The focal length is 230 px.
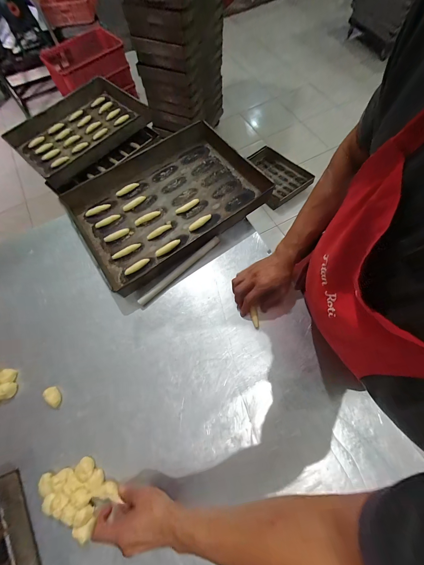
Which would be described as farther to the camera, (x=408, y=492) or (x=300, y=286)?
(x=300, y=286)

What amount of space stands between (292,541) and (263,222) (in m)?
1.572

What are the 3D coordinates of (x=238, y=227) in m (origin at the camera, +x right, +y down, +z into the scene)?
(0.076, -0.161, 0.675)

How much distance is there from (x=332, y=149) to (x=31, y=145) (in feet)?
6.770

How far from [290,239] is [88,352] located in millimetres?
551

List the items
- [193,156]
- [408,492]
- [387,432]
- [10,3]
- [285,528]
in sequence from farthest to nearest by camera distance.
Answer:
[10,3], [193,156], [387,432], [285,528], [408,492]

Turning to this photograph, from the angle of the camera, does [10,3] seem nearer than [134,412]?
No

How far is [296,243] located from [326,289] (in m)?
0.185

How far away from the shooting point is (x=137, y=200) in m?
0.685

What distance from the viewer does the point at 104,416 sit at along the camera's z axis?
505 millimetres

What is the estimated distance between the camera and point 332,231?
0.320m

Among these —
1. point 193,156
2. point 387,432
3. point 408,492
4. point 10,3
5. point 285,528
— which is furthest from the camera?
point 10,3

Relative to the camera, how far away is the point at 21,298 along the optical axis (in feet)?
2.179

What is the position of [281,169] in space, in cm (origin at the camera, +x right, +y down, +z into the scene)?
(53.7, -87.4, 178.8)

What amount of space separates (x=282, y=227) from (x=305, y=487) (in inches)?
60.08

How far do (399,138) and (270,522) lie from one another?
44.9cm

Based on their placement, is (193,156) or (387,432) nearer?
(387,432)

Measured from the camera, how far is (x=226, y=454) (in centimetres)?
46.3

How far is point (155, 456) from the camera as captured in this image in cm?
46.6

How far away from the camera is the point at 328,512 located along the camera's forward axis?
274mm

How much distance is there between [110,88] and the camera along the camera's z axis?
98.9cm

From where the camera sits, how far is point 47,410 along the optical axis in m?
0.515

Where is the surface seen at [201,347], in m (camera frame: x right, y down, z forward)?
(-0.024, 0.154, 0.541)
